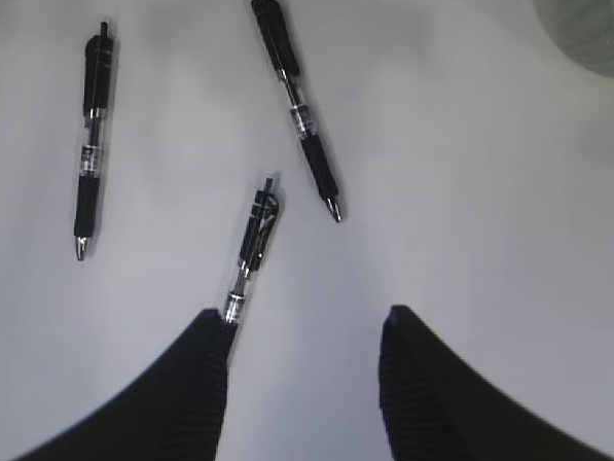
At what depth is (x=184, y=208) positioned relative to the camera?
12.55 inches

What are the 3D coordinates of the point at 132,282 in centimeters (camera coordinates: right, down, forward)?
(-11.3, 3.4, 32.9)

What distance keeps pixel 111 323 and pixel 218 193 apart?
0.369 feet

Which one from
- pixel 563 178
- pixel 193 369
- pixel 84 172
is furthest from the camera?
pixel 84 172

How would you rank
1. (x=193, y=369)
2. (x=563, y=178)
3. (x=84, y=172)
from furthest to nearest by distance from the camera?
(x=84, y=172) → (x=563, y=178) → (x=193, y=369)

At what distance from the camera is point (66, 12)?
311 millimetres

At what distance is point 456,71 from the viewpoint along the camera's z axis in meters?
0.29

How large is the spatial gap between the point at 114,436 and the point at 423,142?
0.849 ft

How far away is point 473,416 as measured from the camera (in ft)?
0.25

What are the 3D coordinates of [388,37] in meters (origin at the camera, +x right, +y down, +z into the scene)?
(0.047, -0.112, 0.292)

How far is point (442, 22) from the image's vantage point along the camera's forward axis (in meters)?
0.29

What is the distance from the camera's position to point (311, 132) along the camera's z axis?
296 mm

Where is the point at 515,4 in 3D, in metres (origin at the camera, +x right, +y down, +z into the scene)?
(0.117, -0.127, 0.282)

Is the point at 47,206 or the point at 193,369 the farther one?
the point at 47,206

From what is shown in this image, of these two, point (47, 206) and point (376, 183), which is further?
point (47, 206)

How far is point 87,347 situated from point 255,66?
213 mm

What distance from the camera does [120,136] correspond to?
31.7 cm

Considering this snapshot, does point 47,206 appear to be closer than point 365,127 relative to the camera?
No

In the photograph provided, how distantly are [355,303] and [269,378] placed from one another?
0.07 m

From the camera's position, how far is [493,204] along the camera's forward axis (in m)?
0.30

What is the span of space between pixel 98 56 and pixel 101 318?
16.6cm

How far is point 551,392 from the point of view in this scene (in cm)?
30.7
